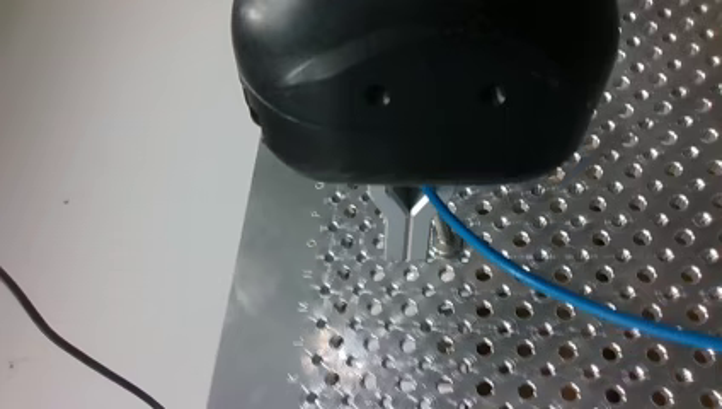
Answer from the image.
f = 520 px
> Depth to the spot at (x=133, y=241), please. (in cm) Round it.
36 cm
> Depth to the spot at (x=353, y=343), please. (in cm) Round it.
29 cm
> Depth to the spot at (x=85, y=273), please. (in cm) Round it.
36 cm
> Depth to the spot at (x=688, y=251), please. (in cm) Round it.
27 cm
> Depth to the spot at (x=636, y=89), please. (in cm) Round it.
31 cm
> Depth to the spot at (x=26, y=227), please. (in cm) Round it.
39 cm
